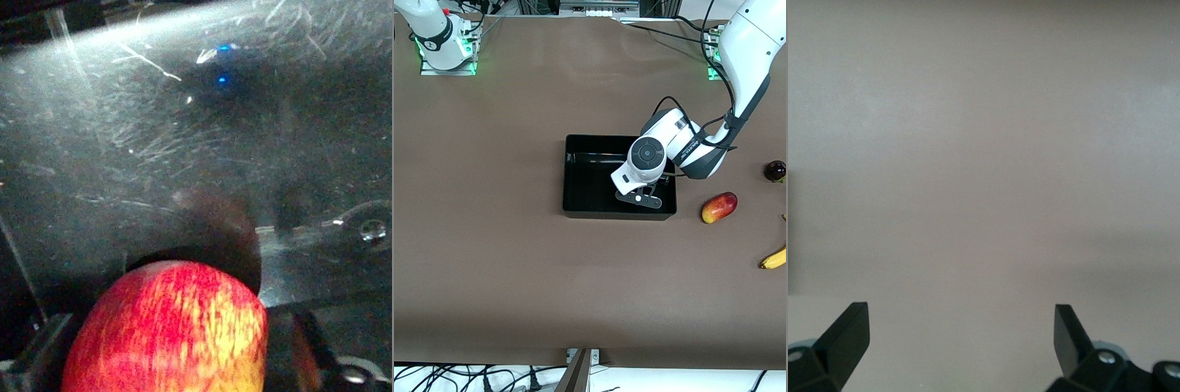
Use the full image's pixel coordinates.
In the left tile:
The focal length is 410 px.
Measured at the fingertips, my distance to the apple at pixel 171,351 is 43 mm.
